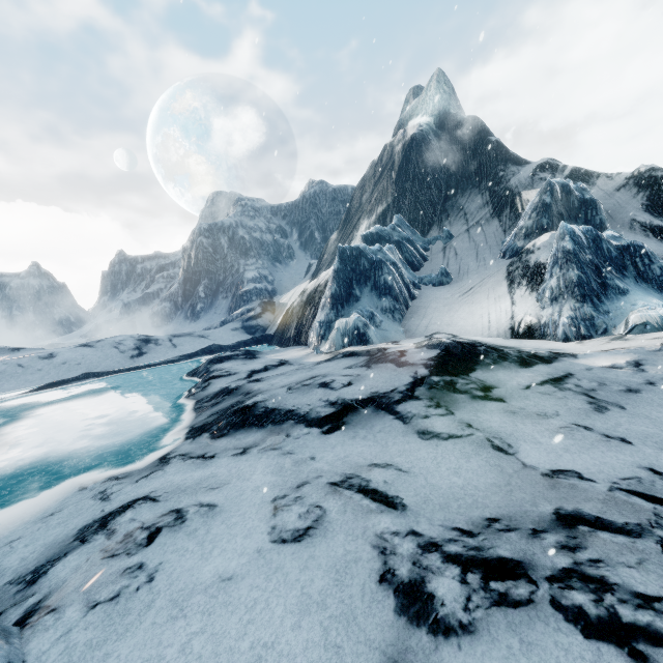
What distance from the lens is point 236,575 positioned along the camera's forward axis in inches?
155

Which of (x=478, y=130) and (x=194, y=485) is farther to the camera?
(x=478, y=130)

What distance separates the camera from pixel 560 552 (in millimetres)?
3387

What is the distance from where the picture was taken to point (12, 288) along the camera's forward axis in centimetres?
7281

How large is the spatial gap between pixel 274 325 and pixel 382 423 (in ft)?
114

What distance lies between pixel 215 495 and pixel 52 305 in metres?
92.7

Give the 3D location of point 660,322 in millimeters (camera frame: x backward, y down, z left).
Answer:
(-12797, -340, -12697)

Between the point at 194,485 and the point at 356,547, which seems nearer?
the point at 356,547

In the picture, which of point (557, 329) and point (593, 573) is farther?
point (557, 329)

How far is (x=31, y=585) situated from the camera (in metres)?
4.28

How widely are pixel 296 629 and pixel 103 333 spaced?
69975 mm

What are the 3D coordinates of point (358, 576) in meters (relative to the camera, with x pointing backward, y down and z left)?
(-3.61, 2.67, -0.30)

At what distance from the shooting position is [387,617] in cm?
307

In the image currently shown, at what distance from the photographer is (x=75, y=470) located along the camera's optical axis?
30.6 ft

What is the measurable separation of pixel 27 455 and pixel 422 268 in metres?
28.9

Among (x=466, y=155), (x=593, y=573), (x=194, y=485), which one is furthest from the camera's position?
(x=466, y=155)

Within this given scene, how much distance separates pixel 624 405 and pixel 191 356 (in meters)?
29.9

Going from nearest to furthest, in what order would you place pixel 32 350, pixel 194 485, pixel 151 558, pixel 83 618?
pixel 83 618 → pixel 151 558 → pixel 194 485 → pixel 32 350

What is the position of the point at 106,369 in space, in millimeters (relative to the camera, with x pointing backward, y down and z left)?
(-29781, 3397, 20242)

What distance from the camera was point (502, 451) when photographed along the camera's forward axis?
598cm

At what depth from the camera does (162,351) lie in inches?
1358

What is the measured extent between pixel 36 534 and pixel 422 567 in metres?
6.68

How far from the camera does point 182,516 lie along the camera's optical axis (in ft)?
17.0
